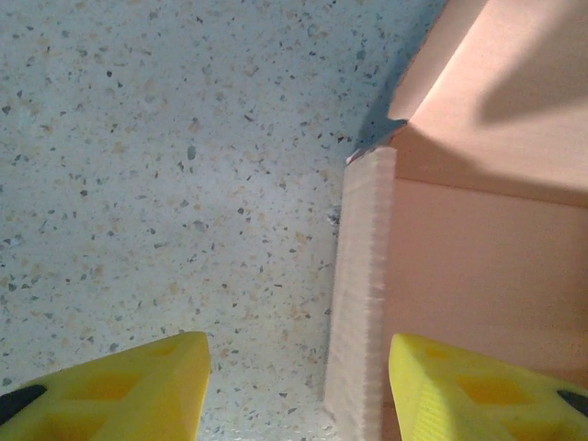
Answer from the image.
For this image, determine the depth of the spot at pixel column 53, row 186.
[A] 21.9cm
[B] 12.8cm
B
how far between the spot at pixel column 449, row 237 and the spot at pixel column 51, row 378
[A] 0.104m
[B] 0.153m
B
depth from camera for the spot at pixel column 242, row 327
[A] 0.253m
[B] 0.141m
B
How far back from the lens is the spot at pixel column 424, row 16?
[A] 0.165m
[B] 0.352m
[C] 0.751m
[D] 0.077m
A
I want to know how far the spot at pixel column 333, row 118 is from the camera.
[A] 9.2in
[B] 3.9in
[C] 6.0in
C
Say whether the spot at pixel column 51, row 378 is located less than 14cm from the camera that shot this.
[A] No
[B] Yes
B
